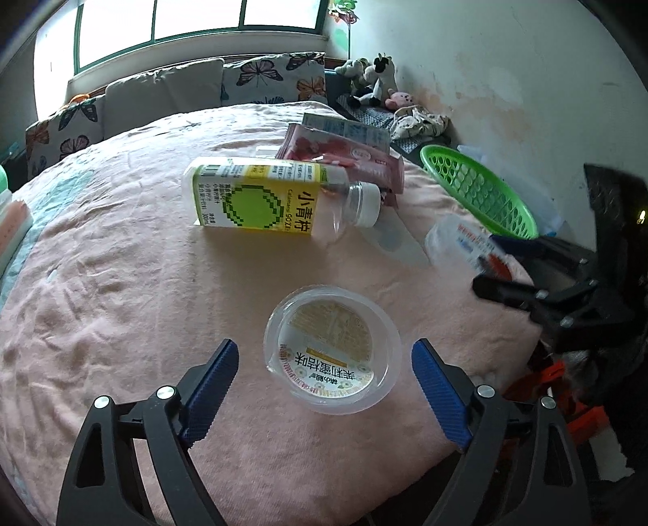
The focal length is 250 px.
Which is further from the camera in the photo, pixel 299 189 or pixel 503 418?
pixel 299 189

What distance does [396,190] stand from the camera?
22.5 cm

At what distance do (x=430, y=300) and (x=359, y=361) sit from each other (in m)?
0.094

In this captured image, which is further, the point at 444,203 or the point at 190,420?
the point at 444,203

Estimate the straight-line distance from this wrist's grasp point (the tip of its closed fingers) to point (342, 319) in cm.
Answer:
1.6

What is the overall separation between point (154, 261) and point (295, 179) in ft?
0.431

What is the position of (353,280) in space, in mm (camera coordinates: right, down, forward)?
(23, 4, 188)

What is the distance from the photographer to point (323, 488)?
95 mm

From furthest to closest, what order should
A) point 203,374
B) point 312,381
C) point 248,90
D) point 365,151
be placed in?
1. point 248,90
2. point 365,151
3. point 312,381
4. point 203,374

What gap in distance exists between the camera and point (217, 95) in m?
0.823

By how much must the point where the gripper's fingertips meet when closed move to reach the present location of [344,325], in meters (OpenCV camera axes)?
(0.012, -0.008, 0.003)

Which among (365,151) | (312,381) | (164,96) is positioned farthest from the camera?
(164,96)

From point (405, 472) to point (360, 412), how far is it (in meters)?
0.049

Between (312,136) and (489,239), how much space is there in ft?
0.653

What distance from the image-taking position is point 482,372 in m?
0.152

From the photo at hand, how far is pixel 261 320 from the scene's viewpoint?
0.155 meters

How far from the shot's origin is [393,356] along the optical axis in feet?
0.400

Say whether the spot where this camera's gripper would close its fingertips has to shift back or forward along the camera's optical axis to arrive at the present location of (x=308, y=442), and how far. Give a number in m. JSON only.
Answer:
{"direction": "back", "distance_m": 0.018}

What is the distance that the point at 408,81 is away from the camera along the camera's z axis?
1.009 meters

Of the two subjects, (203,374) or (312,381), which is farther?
(312,381)

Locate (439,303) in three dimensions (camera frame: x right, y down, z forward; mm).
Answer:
(95, 23, 187)

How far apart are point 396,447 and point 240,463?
8.7cm

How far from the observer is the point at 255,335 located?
148 millimetres

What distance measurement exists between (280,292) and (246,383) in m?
0.067

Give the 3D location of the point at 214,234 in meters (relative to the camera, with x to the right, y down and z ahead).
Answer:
(-0.093, -0.035, 0.197)

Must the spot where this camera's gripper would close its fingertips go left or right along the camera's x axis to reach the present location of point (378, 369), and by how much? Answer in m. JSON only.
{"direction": "right", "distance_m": 0.029}

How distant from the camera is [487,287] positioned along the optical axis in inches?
5.22
